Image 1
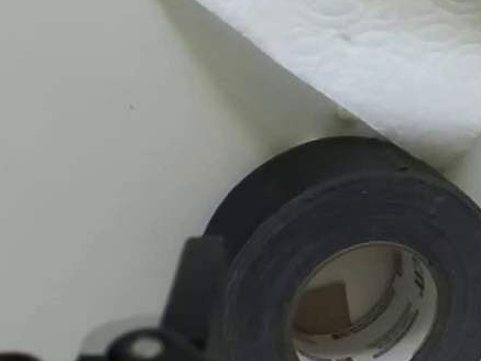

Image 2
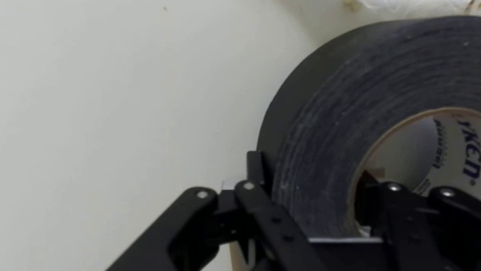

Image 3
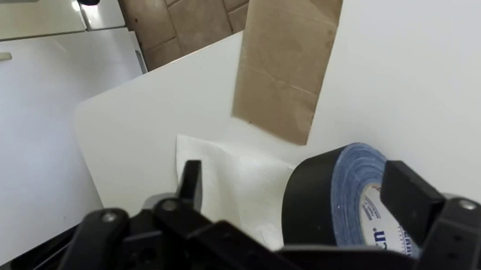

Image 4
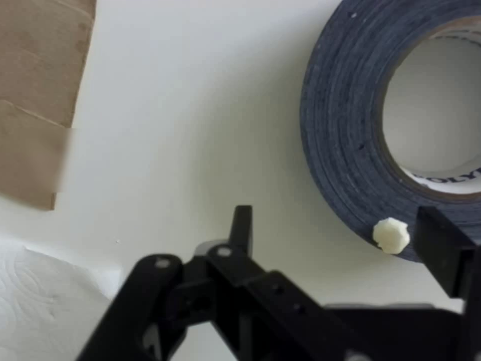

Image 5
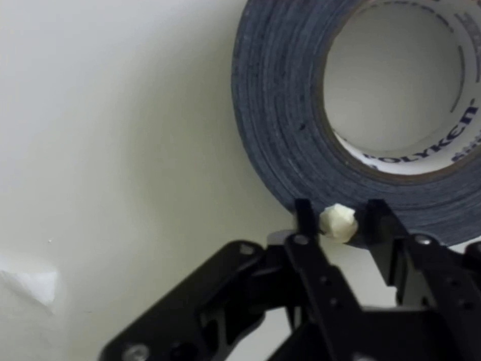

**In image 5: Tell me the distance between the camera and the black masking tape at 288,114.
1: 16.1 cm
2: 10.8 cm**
1: 16.1 cm

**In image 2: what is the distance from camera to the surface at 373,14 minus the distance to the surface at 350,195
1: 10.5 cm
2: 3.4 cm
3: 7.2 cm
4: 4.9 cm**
4: 4.9 cm

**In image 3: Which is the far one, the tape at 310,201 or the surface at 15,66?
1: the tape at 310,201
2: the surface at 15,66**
2: the surface at 15,66

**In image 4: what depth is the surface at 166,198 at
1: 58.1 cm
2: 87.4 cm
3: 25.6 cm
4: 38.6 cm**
3: 25.6 cm

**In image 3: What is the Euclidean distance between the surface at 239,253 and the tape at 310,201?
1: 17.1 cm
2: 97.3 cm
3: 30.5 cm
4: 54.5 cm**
1: 17.1 cm

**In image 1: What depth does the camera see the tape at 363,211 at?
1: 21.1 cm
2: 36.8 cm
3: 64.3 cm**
2: 36.8 cm

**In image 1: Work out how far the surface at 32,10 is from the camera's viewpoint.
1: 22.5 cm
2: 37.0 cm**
2: 37.0 cm

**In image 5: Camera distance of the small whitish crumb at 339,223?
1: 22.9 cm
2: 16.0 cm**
2: 16.0 cm

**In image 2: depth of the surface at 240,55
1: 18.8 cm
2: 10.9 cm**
1: 18.8 cm

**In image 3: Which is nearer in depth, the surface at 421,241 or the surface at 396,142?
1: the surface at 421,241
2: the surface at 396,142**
1: the surface at 421,241

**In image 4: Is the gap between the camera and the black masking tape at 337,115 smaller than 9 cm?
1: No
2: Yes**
1: No

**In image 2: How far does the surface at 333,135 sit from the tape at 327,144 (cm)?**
0.4 cm

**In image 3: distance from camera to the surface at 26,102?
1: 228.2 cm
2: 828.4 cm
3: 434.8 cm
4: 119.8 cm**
4: 119.8 cm

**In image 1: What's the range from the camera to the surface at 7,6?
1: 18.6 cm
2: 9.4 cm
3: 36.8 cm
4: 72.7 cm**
3: 36.8 cm

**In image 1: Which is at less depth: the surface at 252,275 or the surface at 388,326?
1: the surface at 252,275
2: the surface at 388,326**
1: the surface at 252,275

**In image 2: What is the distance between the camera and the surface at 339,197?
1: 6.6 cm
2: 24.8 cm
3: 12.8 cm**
3: 12.8 cm

